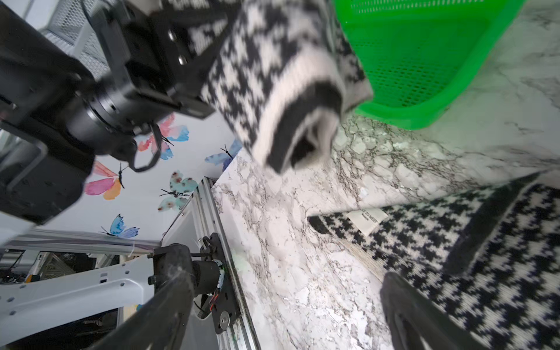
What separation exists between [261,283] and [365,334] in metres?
0.197

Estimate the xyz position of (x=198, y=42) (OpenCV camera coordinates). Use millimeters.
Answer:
(-65, -97, 154)

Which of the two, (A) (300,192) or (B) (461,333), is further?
(A) (300,192)

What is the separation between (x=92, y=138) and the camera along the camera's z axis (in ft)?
0.560

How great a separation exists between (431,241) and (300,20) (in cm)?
23.9

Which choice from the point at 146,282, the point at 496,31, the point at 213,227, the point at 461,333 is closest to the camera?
the point at 461,333

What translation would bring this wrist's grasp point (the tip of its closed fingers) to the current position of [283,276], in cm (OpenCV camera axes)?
(0.4, 12.6, 26.4)

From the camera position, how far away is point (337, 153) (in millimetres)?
377

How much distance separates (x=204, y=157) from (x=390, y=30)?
0.560 m

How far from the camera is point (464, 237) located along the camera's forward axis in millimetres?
193

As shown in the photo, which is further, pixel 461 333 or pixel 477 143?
pixel 477 143

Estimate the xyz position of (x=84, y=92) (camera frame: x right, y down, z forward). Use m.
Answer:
(-0.163, -0.063, 0.161)

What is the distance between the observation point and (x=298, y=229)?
374 millimetres

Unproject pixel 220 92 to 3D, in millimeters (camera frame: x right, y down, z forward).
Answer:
(-43, -54, 139)

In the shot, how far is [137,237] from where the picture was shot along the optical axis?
2.095ft

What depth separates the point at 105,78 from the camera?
15.6 cm

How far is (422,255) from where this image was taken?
0.221 m

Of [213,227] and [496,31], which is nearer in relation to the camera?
[496,31]

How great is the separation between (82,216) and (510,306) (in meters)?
0.823

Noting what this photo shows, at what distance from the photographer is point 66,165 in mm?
161

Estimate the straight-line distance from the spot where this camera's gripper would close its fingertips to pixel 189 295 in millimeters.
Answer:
46

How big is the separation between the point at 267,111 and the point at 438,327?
0.108 m

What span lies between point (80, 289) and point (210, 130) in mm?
417

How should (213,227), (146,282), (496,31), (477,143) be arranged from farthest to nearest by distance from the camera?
(213,227) > (146,282) > (477,143) > (496,31)

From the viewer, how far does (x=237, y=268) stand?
0.436 meters

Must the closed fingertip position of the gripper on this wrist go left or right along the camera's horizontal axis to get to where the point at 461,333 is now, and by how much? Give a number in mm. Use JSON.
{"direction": "right", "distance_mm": 56}

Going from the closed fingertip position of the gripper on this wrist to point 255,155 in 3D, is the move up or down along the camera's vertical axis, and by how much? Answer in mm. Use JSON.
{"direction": "up", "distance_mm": 62}
